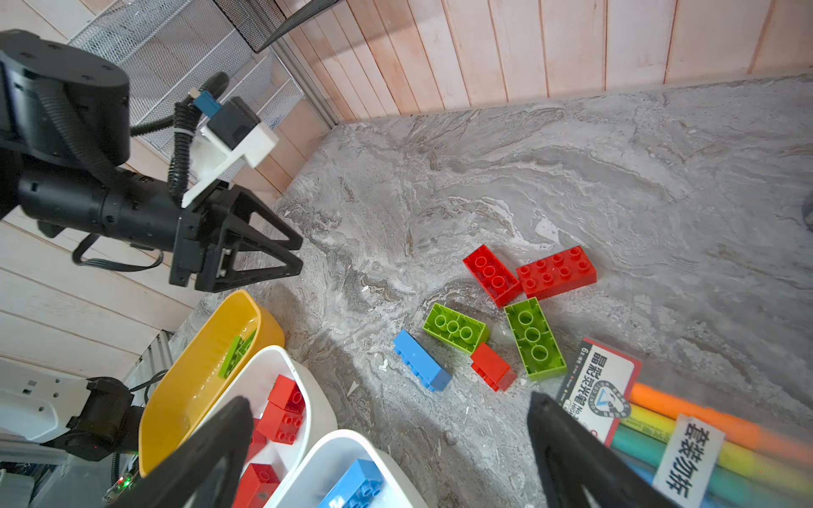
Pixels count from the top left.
If this image were projected onto a see-through screen, is the lime green plastic brick seen at column 540, row 353 on the left or right for viewers behind the screen? left
Would an arrow drawn from the gripper pointing away from the blue brick seen at column 430, row 373 aim to the left or right? left
